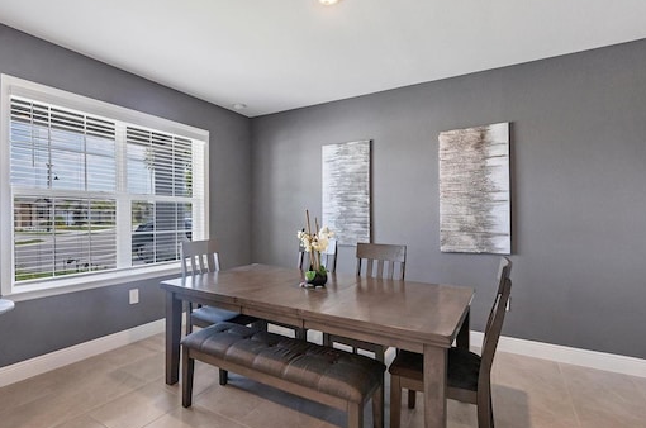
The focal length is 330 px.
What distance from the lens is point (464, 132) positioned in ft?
10.5

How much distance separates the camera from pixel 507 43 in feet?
8.73

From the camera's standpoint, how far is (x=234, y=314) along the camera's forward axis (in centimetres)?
251

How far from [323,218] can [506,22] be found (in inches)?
98.7

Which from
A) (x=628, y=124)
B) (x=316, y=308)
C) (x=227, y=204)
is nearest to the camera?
(x=316, y=308)

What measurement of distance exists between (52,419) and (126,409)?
1.32 feet

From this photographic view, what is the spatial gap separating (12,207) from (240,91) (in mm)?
2285

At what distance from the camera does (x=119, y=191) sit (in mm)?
3073

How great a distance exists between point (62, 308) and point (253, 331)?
171cm

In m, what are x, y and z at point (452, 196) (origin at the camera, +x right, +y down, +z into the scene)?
(1.25, -0.17, 3.25)

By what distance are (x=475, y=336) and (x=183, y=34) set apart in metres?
3.65

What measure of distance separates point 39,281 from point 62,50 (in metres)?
1.89

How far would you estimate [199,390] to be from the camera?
7.54 ft

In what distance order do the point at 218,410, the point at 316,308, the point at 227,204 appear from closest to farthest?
the point at 316,308
the point at 218,410
the point at 227,204

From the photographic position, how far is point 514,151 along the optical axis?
305 centimetres

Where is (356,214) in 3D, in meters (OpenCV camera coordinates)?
(0.37, 0.01, 3.77)

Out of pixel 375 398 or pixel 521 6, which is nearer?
pixel 375 398

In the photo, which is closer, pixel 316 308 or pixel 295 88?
pixel 316 308

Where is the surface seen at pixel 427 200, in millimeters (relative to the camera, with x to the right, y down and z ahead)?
(1059, -136, 3411)

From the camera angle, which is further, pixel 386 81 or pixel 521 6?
pixel 386 81

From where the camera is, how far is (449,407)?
2182mm

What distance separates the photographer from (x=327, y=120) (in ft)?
13.2

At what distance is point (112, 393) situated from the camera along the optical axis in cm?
223
